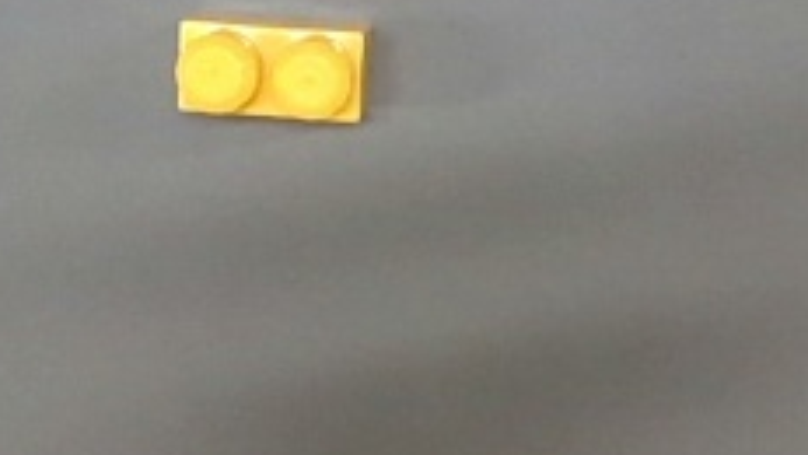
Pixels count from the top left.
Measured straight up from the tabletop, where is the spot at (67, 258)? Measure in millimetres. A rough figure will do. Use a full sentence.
The spot at (67, 258) is 0 mm above the tabletop.
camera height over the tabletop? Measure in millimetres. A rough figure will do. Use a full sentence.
The camera is 497 mm above the tabletop.
